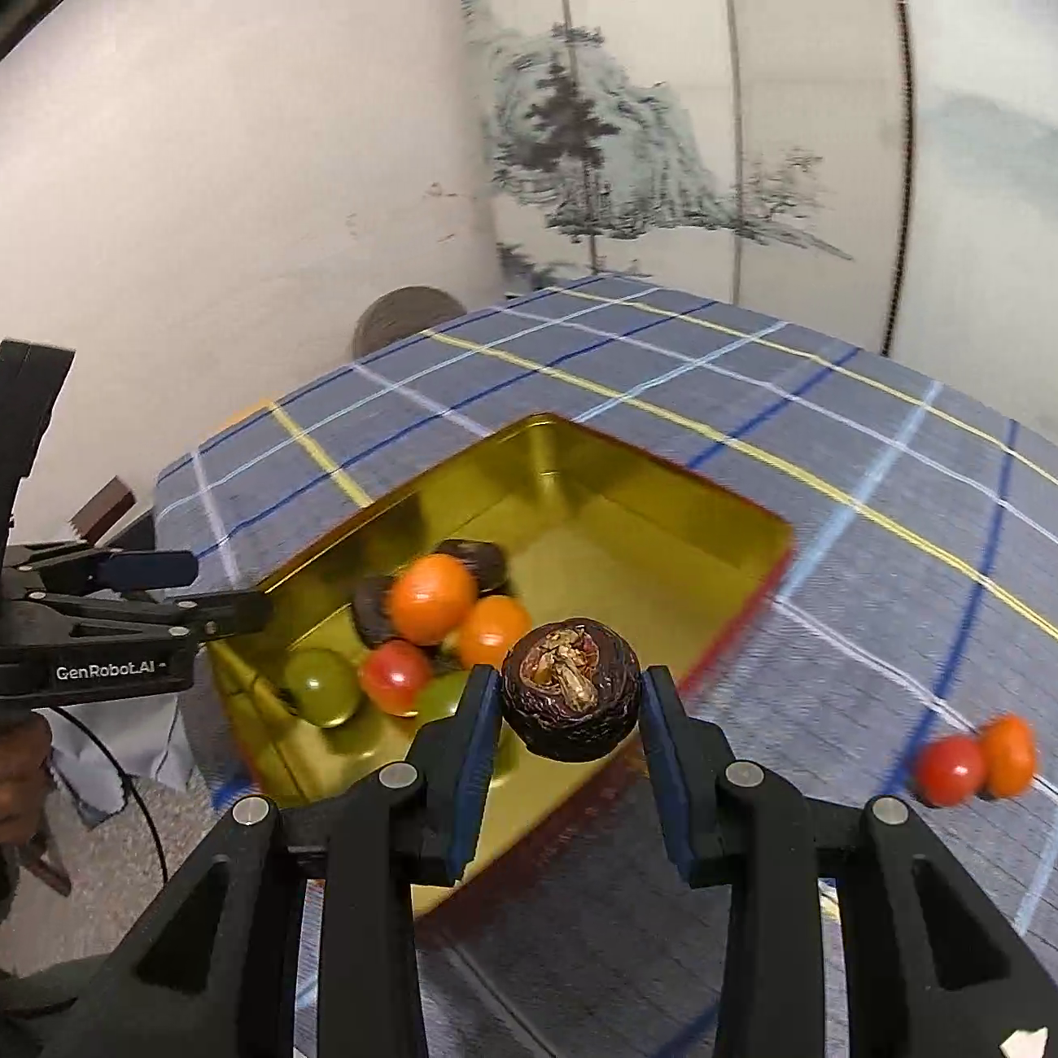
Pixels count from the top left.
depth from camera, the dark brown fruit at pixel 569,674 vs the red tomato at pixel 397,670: closer
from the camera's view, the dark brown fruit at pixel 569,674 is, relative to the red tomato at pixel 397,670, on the right.
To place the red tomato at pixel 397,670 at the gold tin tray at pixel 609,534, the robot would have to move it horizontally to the right in the image.
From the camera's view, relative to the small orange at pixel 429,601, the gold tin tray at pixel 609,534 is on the right.
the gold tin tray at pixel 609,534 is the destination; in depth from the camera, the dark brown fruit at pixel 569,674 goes farther
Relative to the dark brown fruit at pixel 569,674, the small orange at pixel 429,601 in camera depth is farther.
